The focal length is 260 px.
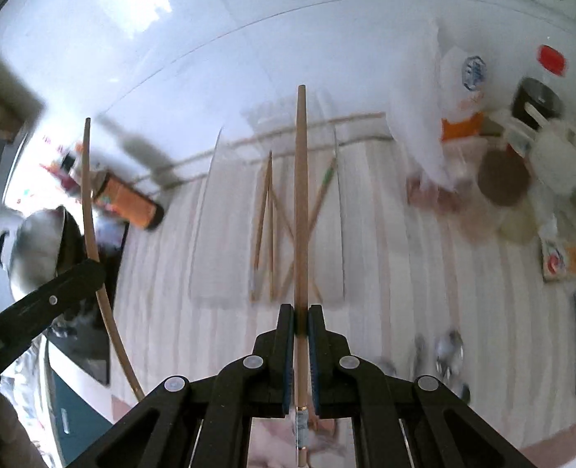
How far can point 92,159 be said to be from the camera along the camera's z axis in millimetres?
415

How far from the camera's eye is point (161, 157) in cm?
43.7

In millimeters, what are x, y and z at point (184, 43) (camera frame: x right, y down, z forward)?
(-128, -231, 224)

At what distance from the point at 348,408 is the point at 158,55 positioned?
1.233 ft

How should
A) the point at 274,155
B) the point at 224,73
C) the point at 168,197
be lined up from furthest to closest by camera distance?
1. the point at 168,197
2. the point at 274,155
3. the point at 224,73

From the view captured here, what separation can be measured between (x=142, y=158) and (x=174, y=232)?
6.66 inches

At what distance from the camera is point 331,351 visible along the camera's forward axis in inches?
3.16

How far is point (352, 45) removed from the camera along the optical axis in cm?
22.9

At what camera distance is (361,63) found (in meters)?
0.25

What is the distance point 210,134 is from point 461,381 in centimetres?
50.0

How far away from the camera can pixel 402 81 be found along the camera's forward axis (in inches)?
8.55

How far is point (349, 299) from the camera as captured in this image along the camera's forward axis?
0.970 ft

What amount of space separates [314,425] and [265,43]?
1.511 ft

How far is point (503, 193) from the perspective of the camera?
0.17m

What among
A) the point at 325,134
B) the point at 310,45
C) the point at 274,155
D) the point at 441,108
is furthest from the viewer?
the point at 274,155

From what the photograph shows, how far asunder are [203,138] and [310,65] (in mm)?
217

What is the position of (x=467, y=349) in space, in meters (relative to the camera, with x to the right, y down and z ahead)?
(0.208, 0.132, 0.219)

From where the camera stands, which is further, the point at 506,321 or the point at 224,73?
the point at 224,73

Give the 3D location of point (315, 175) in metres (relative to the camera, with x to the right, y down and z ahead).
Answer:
(0.041, -0.089, 0.376)

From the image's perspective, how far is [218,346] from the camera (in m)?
0.33

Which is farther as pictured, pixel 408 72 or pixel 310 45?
pixel 310 45

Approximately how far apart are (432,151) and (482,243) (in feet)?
0.46

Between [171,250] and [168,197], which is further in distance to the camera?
[168,197]
